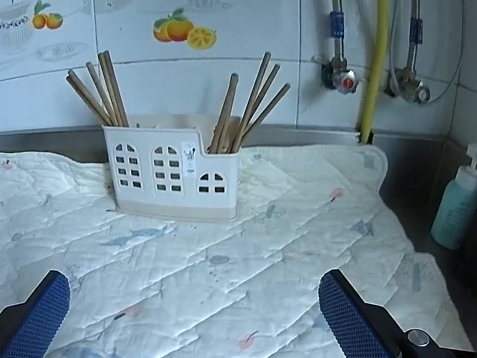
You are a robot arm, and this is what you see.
Input: Where the teal pump bottle located at x=462, y=196 is the reference, is the basket located at x=162, y=168 right or left of it in the photo?
Output: left
Input: In terms of width, is the basket located at x=162, y=168 smaller than 100 millimeters?
Output: no
